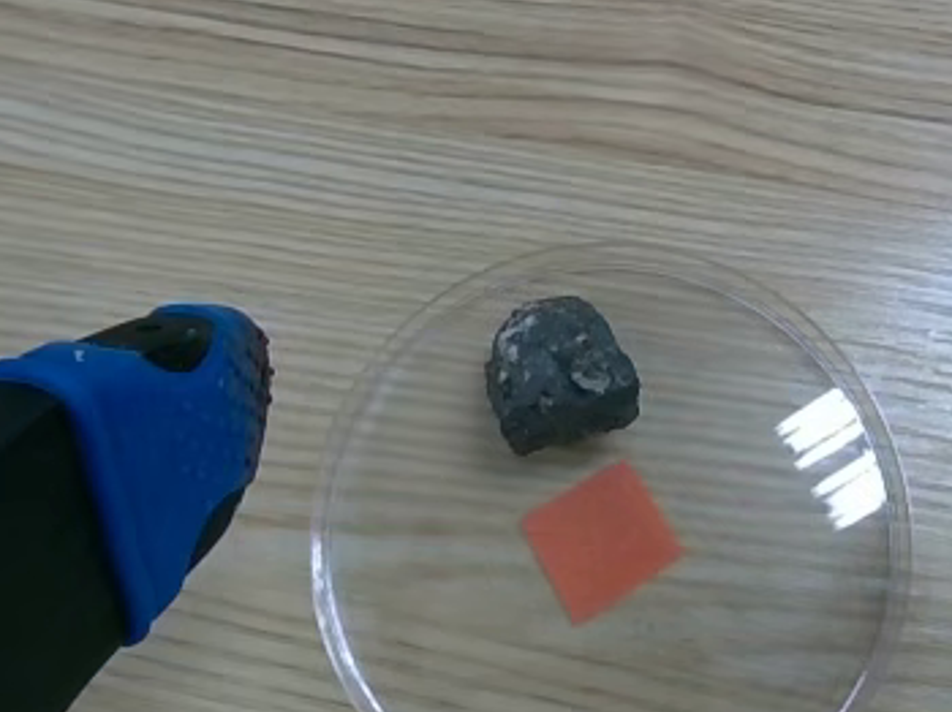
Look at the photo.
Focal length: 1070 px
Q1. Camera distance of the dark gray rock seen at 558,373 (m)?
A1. 0.167 m

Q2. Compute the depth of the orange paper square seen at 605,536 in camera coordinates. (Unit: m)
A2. 0.171 m

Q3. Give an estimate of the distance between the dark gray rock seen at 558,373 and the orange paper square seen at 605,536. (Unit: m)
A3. 0.027 m

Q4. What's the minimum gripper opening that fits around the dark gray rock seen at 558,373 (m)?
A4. 0.023 m

